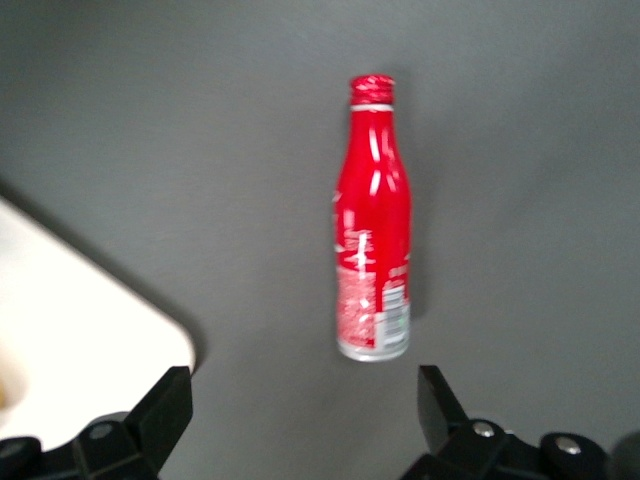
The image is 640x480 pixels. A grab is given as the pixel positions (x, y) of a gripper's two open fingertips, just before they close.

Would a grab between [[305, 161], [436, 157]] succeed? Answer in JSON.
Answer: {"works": false, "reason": "off_balance"}

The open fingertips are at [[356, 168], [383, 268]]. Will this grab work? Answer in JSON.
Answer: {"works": false, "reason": "too_narrow"}

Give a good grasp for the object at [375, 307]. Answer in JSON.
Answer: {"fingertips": [[317, 220], [423, 219]]}

